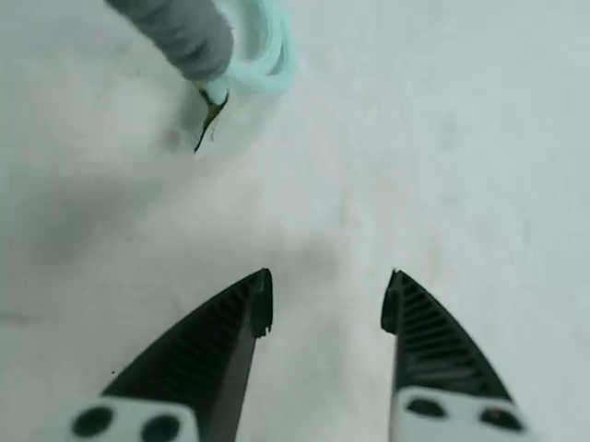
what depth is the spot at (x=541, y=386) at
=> Depth: 159 millimeters.
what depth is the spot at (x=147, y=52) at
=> Depth: 170 millimeters.
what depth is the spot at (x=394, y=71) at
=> Depth: 178 millimeters.
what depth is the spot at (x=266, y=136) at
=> Depth: 169 millimeters.
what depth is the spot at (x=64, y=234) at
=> Depth: 155 millimeters.
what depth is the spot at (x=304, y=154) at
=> Depth: 170 millimeters.
